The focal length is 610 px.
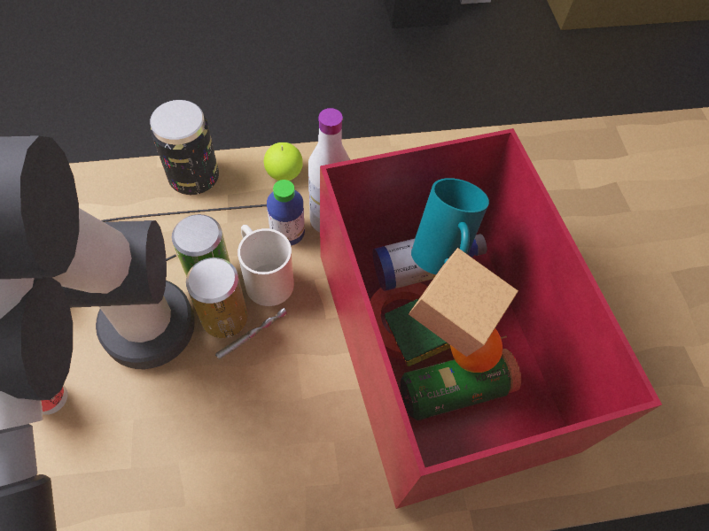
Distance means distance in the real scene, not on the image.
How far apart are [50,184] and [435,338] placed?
1.712 feet

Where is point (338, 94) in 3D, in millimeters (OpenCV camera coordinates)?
(-49, -545, 1926)

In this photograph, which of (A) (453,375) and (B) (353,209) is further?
(B) (353,209)

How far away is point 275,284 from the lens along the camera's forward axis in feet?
2.740

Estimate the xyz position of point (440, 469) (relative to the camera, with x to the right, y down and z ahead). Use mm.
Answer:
(81, 193, 572)

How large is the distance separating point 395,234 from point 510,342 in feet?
0.769

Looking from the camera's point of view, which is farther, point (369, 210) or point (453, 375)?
point (369, 210)

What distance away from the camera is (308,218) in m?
0.969

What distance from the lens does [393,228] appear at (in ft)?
2.999

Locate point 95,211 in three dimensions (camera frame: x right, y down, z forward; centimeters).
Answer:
(-40.9, -8.5, 95.5)

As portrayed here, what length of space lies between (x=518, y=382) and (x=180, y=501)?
17.96 inches

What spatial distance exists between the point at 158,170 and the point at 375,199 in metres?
0.397

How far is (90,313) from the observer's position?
0.870 meters

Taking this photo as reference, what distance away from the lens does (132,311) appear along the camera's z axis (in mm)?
737

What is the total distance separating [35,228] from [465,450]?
599mm

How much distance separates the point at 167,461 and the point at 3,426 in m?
0.358

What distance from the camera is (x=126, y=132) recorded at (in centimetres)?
180.8

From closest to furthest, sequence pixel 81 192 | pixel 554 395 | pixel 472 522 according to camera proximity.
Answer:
pixel 472 522, pixel 554 395, pixel 81 192

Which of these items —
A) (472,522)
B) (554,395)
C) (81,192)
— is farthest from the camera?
(81,192)

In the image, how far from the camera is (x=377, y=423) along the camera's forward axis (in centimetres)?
74.8

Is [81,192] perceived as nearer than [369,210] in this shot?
No

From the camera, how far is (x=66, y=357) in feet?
1.678

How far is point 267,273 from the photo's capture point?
0.804m
